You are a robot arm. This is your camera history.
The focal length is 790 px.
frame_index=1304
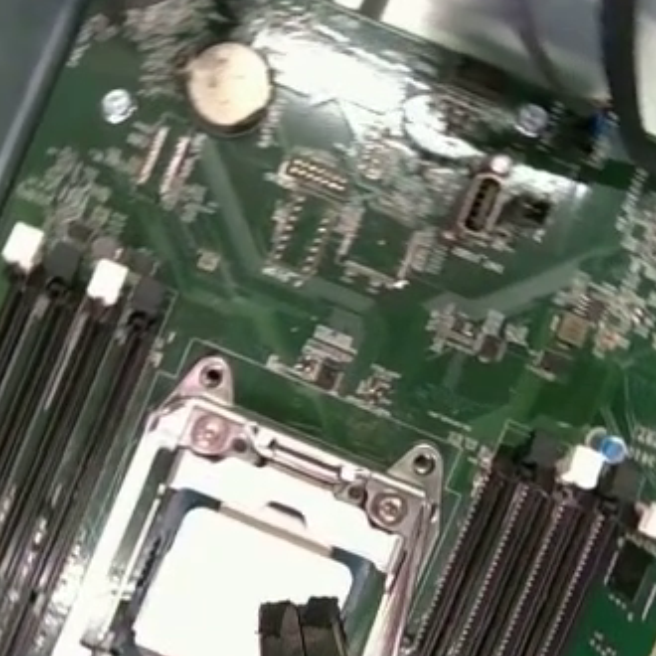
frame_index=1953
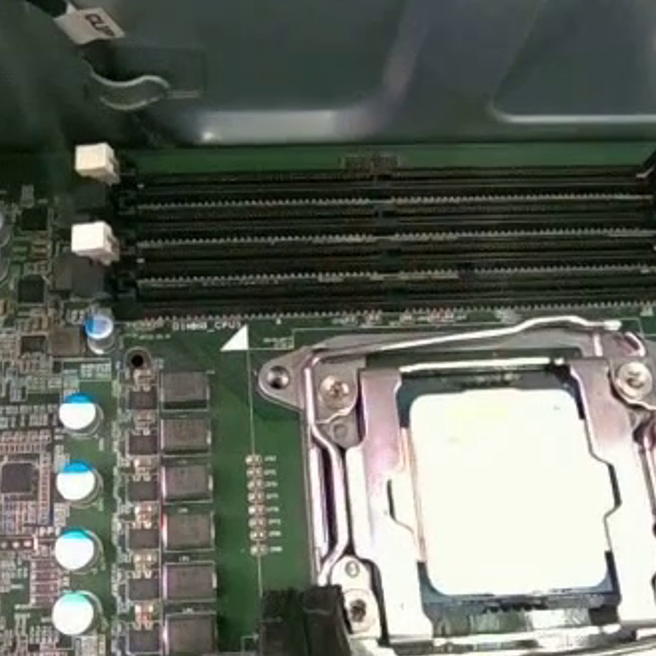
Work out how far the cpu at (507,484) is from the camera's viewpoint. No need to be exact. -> 17 cm
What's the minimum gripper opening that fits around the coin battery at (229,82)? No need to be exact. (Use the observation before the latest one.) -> 2 cm
